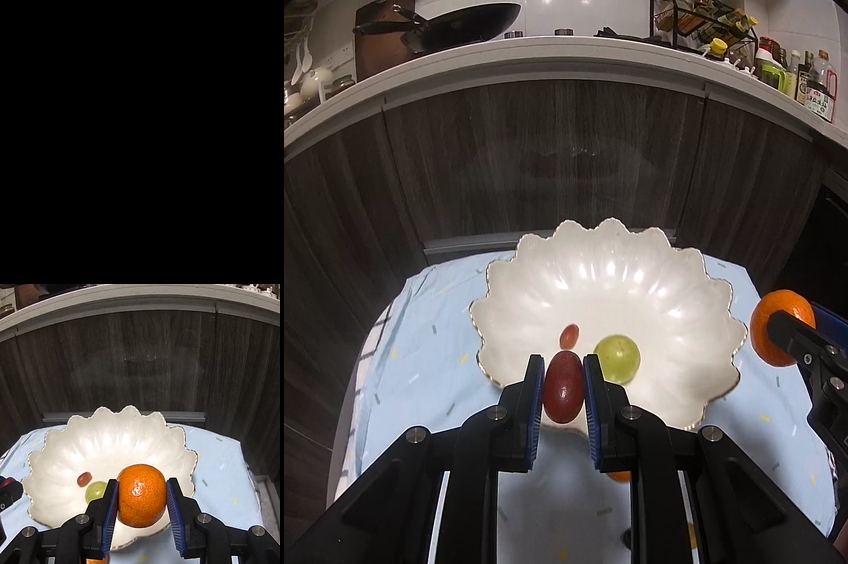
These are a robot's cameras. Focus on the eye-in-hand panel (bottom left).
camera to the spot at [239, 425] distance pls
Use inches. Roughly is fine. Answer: 23
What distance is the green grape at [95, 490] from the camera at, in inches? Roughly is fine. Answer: 10
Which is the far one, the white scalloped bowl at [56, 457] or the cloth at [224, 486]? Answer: white scalloped bowl
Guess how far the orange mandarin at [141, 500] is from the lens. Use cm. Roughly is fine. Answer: 10
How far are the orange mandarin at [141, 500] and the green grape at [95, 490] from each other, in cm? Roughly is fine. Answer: 17
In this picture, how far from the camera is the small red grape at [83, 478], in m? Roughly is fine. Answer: 0.31
